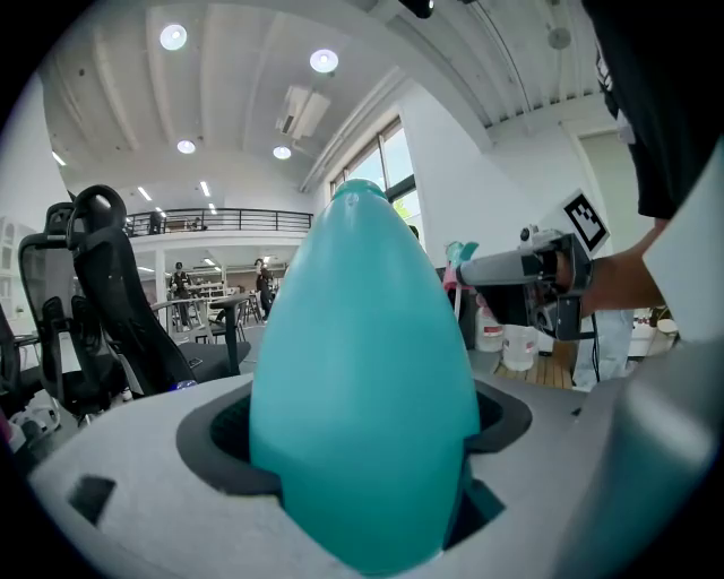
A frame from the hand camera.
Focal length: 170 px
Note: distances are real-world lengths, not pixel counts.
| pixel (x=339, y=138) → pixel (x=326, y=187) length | 5.7 ft |
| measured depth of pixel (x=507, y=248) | 5.4 ft |
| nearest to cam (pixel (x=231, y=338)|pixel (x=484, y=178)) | pixel (x=231, y=338) |
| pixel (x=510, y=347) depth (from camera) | 3.7 ft |
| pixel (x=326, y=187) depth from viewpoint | 16.7 ft |
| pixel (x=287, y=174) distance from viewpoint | 16.8 ft |
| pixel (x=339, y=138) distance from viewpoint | 11.6 ft |
